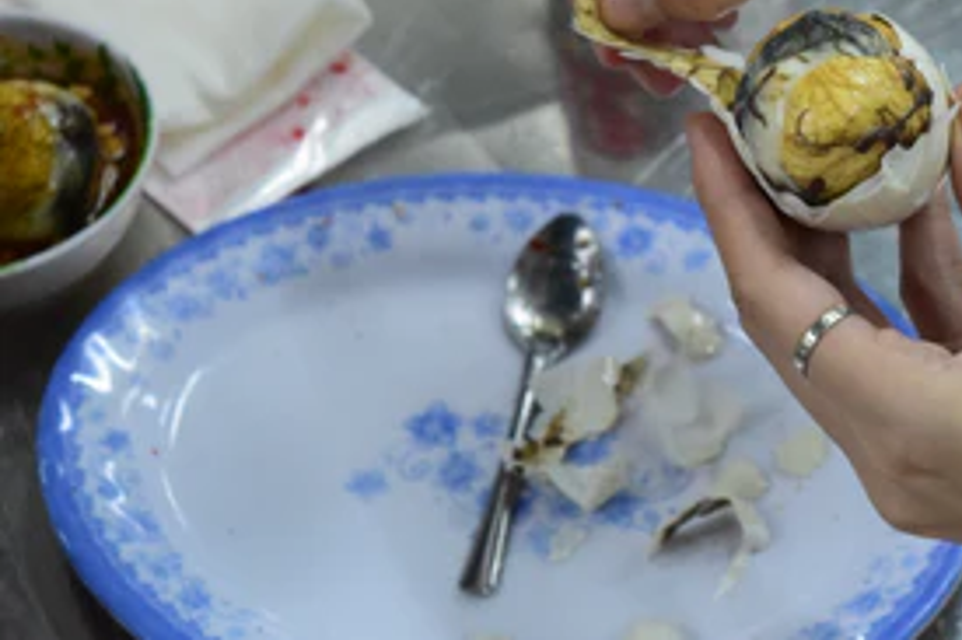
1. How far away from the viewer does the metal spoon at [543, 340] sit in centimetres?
The distance between the lens and the metal spoon at [543, 340] is 78.9 centimetres.
